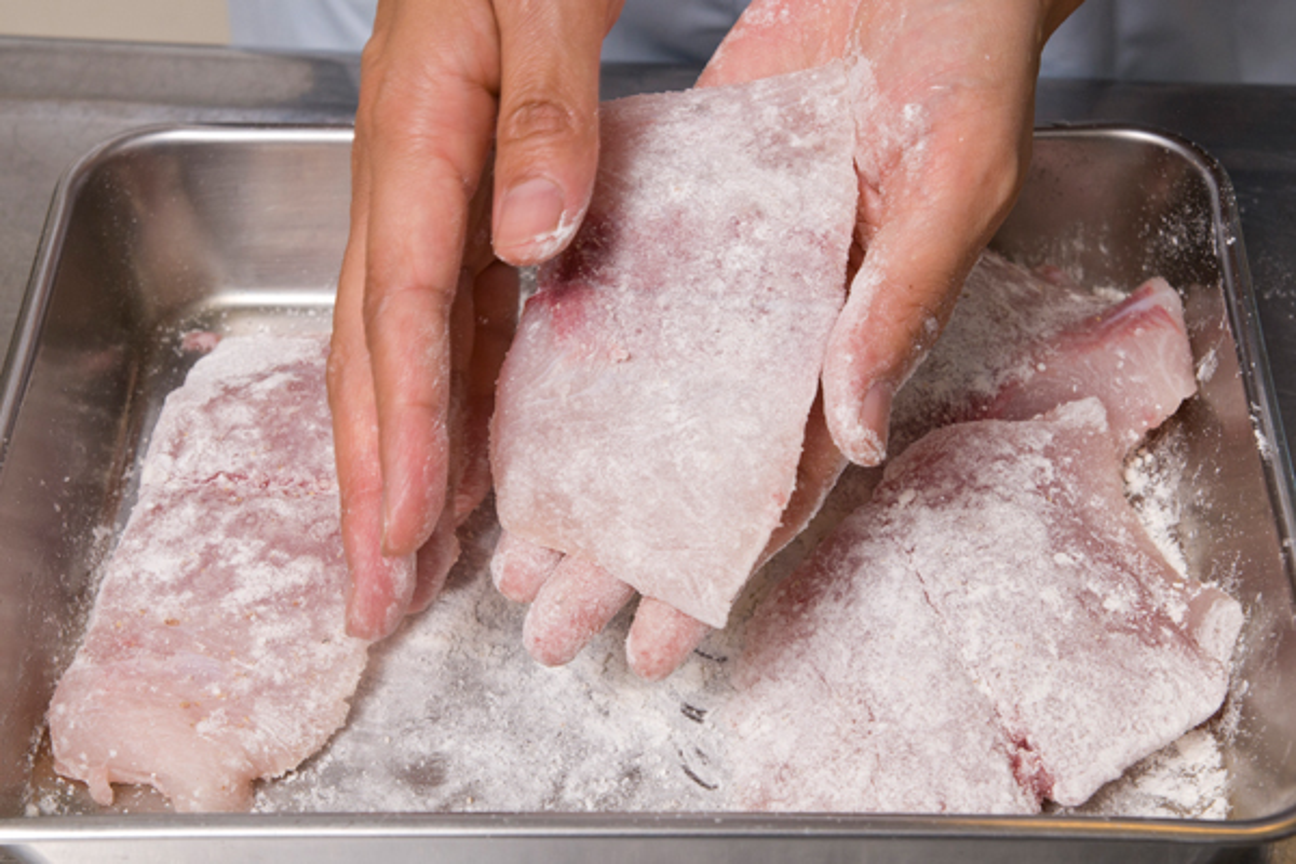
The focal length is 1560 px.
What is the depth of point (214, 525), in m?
0.41
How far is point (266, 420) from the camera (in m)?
0.43
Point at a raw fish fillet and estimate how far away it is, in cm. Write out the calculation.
Location: (683, 338)
Edges: (610, 571), (774, 78)
Apparent size = √((774 - 610)² + (571 - 78)²) = 520 px
True size ≈ 11.8 cm
Depth = focal length · true size / apparent size = 1560 · 11.8 / 520 = 35.4 cm
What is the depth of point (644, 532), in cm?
34.5
